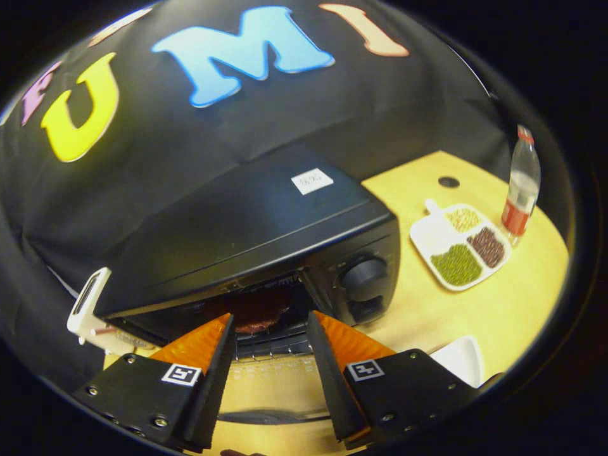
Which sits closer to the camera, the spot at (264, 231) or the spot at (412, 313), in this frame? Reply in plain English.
The spot at (264, 231), it seems.
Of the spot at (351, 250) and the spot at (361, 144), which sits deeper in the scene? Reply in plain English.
My answer is the spot at (361, 144).
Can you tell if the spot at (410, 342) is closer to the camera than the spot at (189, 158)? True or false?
true
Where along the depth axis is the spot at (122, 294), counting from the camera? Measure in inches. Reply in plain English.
5.4 in, roughly.
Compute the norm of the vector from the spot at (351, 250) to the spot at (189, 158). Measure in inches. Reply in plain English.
They're about 13.9 in apart.
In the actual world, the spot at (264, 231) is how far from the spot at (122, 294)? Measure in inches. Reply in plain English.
About 7.0 in, straight-line.
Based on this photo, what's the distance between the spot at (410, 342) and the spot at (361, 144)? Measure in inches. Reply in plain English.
Just about 16.2 in.
